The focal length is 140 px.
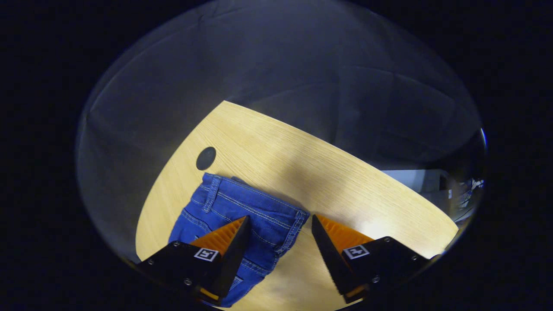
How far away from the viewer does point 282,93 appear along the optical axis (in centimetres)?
39.7

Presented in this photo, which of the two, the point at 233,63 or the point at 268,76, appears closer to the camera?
the point at 233,63

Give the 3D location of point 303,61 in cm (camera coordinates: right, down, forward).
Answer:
(8.1, -33.5, 31.0)

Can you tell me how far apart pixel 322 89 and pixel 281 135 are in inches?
10.61

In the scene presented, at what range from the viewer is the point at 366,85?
282 millimetres

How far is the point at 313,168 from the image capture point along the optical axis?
17.4 cm

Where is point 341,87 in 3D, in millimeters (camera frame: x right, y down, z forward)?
(194, -242, 320)

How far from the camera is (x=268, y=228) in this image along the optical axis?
5.00 inches

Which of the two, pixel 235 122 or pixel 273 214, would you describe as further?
pixel 235 122

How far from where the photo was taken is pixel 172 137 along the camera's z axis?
27.0 centimetres

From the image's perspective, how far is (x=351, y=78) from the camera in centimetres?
29.4

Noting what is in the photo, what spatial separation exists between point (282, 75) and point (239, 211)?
1.439ft

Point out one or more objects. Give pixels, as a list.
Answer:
- wooden table [346,181]

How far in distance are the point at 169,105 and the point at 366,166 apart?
0.383 metres

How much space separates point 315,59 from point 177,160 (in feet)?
1.651

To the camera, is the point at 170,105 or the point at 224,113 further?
the point at 224,113

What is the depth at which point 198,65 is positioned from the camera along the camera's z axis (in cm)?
19.2

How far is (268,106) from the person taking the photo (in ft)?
1.333
